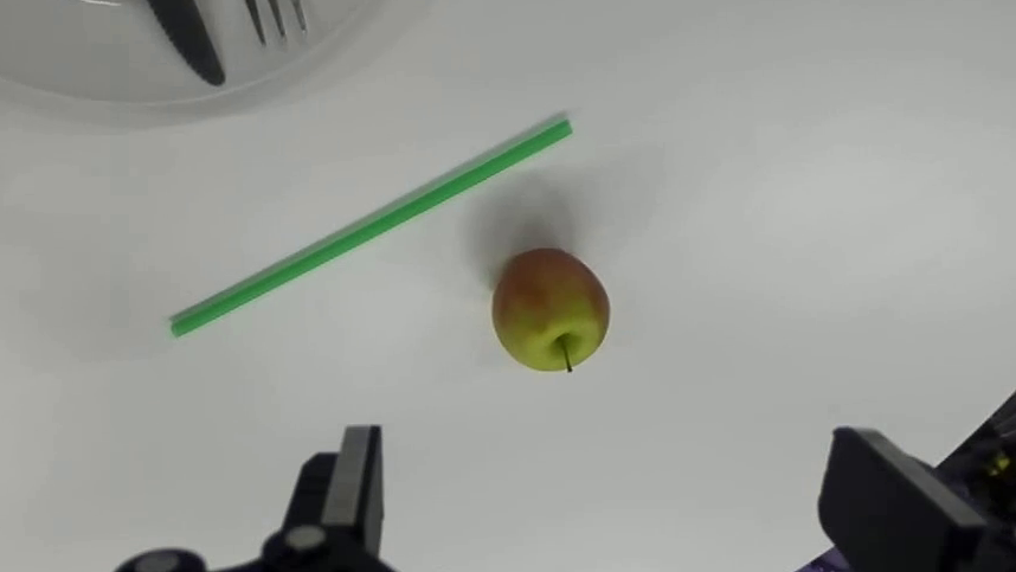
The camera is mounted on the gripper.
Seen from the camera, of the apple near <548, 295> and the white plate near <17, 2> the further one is the apple.
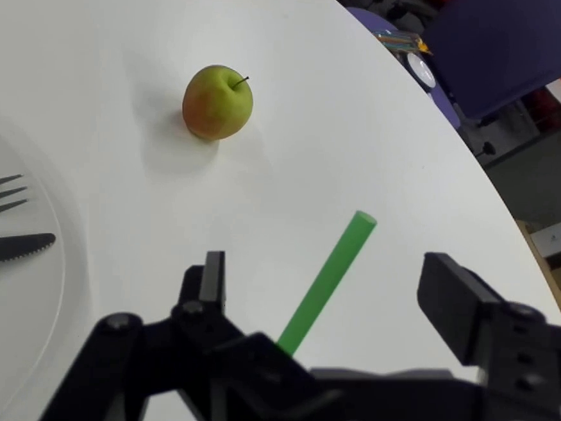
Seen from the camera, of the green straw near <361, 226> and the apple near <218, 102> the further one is the apple.
